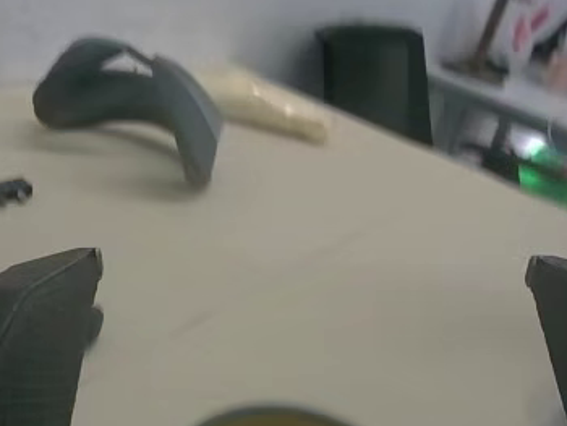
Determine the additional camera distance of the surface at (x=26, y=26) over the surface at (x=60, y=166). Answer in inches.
4.7
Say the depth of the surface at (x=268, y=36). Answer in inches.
37.8
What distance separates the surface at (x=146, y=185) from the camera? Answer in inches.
20.0
